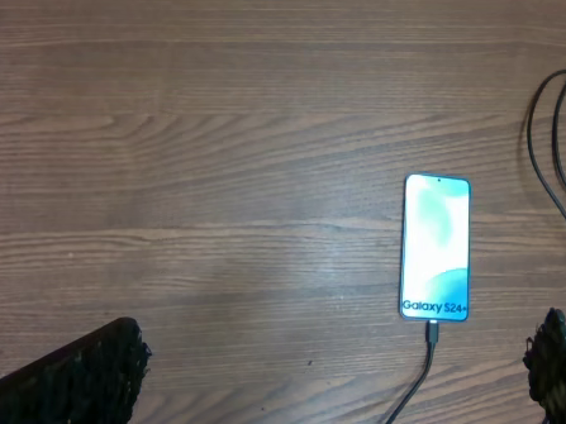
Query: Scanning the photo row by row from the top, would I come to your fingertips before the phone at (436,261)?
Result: no
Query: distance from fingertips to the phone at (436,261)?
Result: around 36.9 centimeters
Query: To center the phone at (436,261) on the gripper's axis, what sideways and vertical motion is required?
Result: right 9.9 centimeters and down 18.8 centimeters
